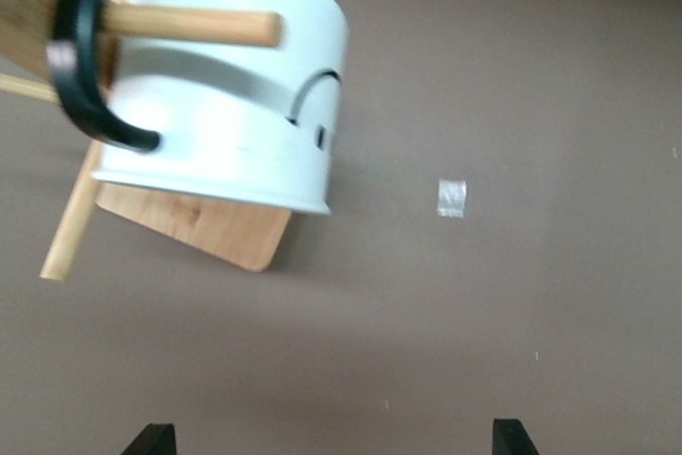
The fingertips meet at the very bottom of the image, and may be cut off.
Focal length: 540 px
Question: Forward gap along the gripper's pointing direction between gripper tips and the cup at (x=230, y=100)? Spell it out.
Answer: three centimetres

Question: sideways + vertical offset from gripper axis to the cup at (x=230, y=100)
Spell it out.
Answer: left by four centimetres, up by ten centimetres

